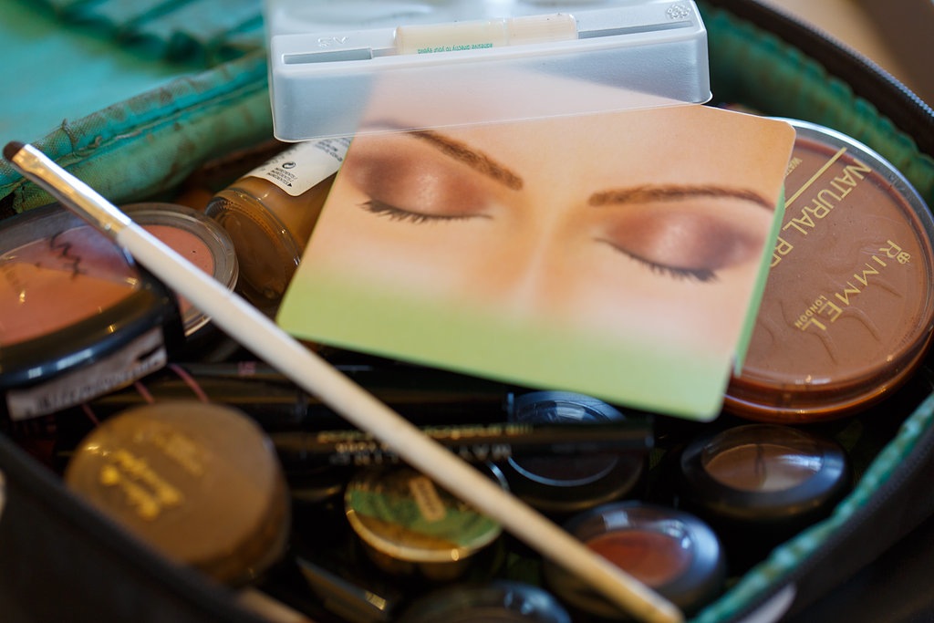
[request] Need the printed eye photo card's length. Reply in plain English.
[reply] Somewhere around 9.3 cm.
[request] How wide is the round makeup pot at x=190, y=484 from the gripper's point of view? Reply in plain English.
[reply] It's about 3.7 cm across.
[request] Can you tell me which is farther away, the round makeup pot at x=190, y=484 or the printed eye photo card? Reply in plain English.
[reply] That would be the printed eye photo card.
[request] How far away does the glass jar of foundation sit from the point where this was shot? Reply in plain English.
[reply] Around 28.4 cm.
